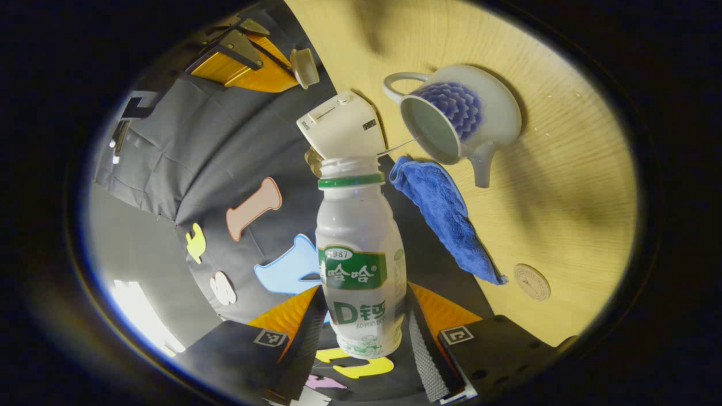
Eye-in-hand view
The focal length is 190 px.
**Question:** Compared with the open white-and-blue teapot seen at (x=468, y=117), is the blue cloth seen at (x=445, y=221) closer to the camera?
**Answer:** No.

**Question:** Would you say the surface at (x=468, y=235) sits under 10 cm away from the camera?
**Answer:** No.

**Question:** As seen in the photo, which lies farther from the camera: the surface at (x=318, y=136) or the surface at (x=458, y=113)?
**Answer:** The surface at (x=318, y=136).

**Question:** Which sits further from the lens, the surface at (x=340, y=98) or the surface at (x=495, y=203)?
**Answer:** The surface at (x=340, y=98).

**Question:** Next, the distance between the surface at (x=458, y=113) and the open white-and-blue teapot seen at (x=468, y=117).
**Answer:** About 0.7 cm.

**Question:** Need depth of the surface at (x=353, y=137) from the camera.
**Answer:** About 39.2 cm.

**Question:** Compute the norm of the vector from the surface at (x=340, y=98) to the blue cloth seen at (x=445, y=221).
**Answer:** About 37.8 cm.

